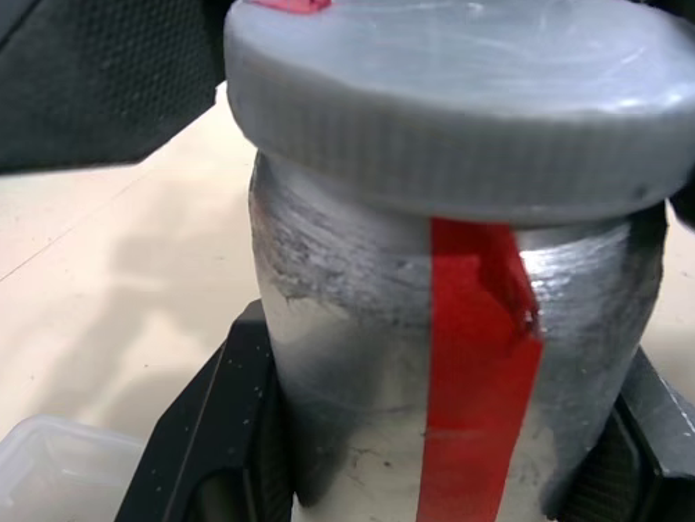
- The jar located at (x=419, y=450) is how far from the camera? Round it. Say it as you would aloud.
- Two inches
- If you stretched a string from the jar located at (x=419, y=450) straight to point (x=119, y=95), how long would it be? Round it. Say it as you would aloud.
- Two inches
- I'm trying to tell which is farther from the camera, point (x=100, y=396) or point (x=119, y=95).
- Point (x=100, y=396)
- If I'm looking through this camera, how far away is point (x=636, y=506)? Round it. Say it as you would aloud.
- Two inches
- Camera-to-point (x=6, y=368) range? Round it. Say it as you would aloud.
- Ten inches
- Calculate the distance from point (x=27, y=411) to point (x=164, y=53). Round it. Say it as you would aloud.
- Nine inches
